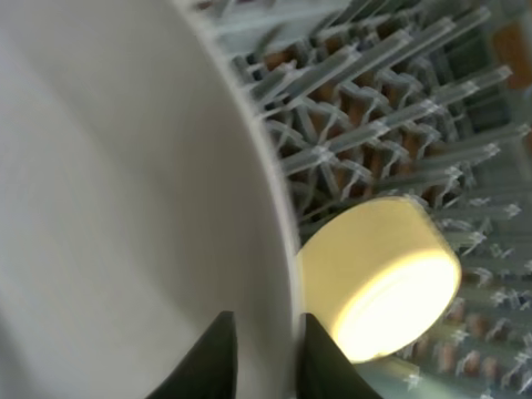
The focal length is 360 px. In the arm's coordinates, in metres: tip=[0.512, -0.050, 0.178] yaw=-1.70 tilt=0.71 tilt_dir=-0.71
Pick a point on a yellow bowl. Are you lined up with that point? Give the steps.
Yellow bowl: pixel (378, 289)
Spot straight below the gripper: (158, 280)
Error right in the image ≈ 0.108 m
Error up in the image ≈ 0.000 m
Image right, in the arm's axes = (cos(yaw), sin(yaw)) = (cos(-1.70), sin(-1.70)) = (-0.129, -0.992)
Image up, in the arm's axes = (-sin(yaw), cos(yaw)) = (0.992, -0.129)
Move = error right · image right + error up · image up = 0.108 · (-0.129, -0.992) + 0.000 · (0.992, -0.129) = (-0.014, -0.107) m
Target = tip + move = (0.512, -0.050) + (-0.014, -0.107) = (0.498, -0.157) m
Distance to move = √((-0.014)² + (-0.107)²) = 0.108 m
Lined up (within 0.02 m)? 0.108 ≥ 0.02, so no
